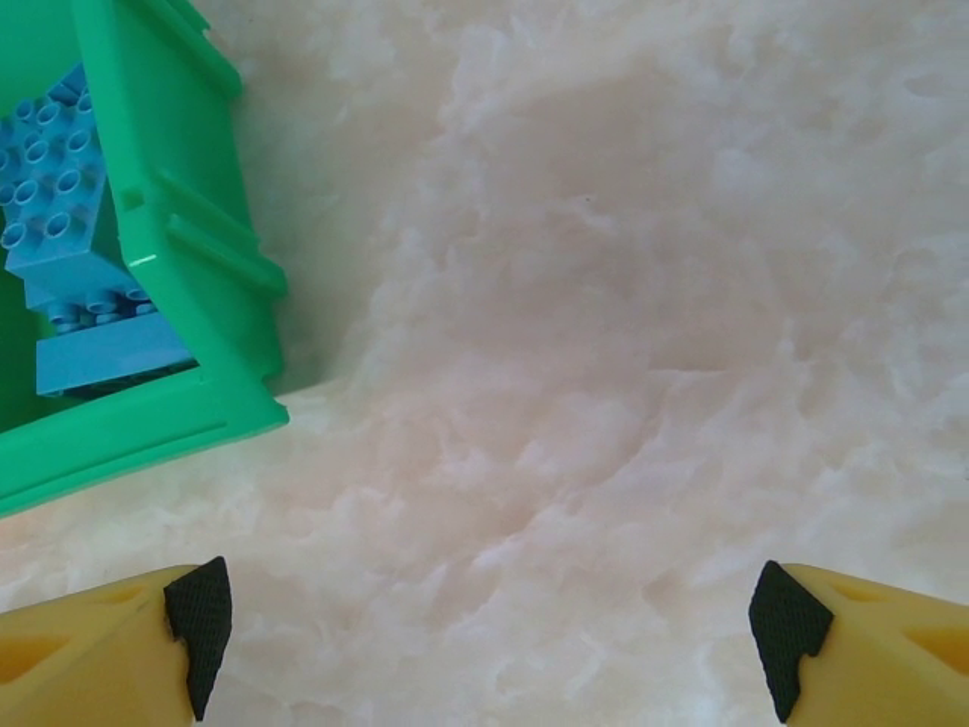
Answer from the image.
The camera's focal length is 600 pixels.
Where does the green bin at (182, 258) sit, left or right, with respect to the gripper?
left
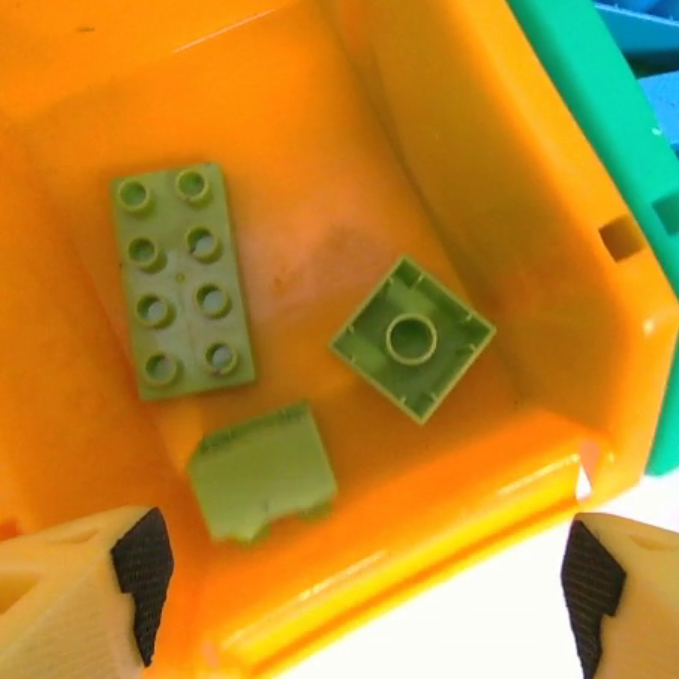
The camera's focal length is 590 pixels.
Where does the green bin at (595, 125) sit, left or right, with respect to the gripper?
right
